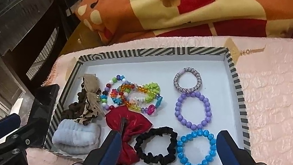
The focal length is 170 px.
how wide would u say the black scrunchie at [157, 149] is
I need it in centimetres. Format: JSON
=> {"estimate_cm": 6.0}
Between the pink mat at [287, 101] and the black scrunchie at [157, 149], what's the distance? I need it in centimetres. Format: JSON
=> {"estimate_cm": 25.7}
